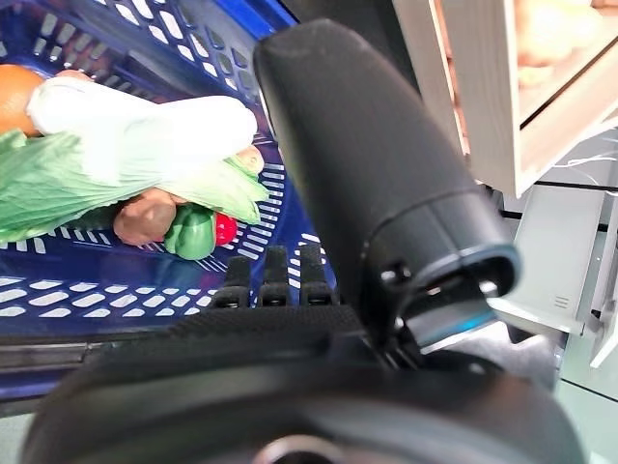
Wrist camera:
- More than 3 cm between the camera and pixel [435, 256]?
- Yes.
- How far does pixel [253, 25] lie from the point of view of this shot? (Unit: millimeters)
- 218 mm from the camera.
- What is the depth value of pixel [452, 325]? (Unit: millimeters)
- 59 mm.
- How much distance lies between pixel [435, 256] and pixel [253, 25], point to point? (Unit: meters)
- approx 0.236 m
